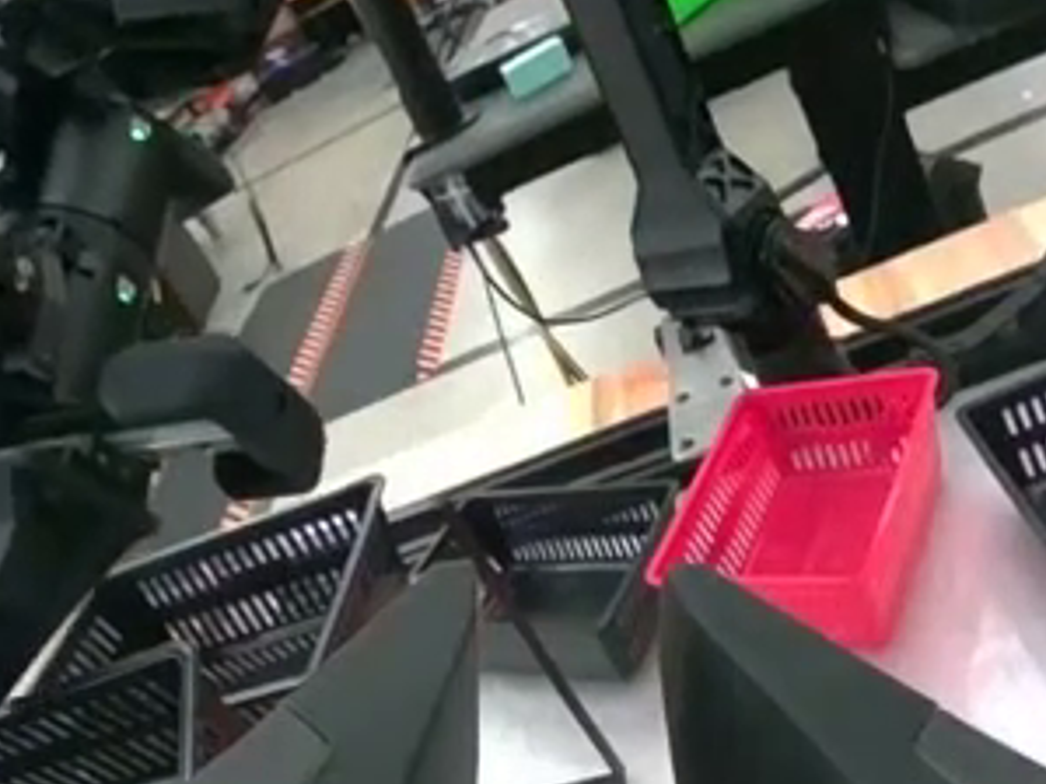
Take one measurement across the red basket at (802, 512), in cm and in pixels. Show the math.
True size ≈ 12.6 cm
Edge pixels: (710, 453), (927, 520)
Size in the image = √((927 - 710)² + (520 - 453)²) = 227 px
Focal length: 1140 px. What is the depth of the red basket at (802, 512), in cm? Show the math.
Depth = focal length · true size / size in the image = 1140 · 12.6 / 227 = 63.3 cm
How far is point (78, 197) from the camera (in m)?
0.357
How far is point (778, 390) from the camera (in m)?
0.685
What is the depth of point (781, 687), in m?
0.077
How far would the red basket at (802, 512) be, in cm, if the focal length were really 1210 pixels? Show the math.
Depth = focal length · true size / size in the image = 1210 · 12.6 / 227 = 67.2 cm
